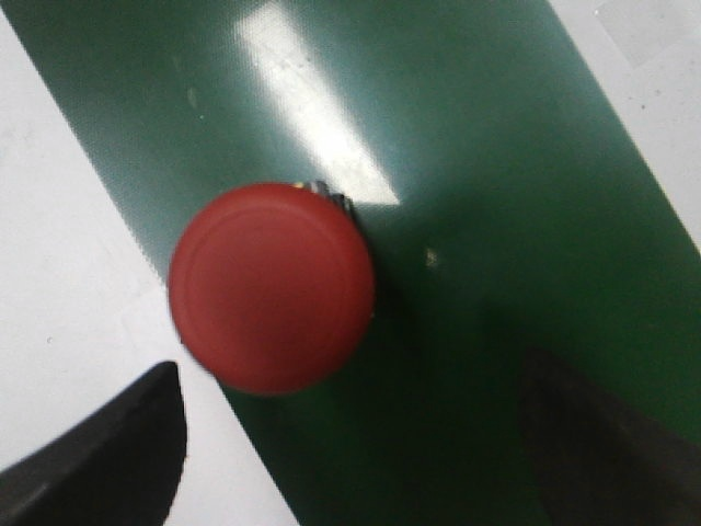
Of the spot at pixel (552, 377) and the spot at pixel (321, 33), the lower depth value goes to the spot at pixel (552, 377).
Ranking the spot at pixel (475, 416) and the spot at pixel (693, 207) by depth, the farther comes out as the spot at pixel (693, 207).
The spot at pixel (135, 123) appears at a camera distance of 6.9 inches.
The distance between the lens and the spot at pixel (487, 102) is 6.6 inches.
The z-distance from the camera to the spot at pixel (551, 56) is 6.5 inches.
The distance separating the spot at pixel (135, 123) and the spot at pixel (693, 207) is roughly 8.8 inches.
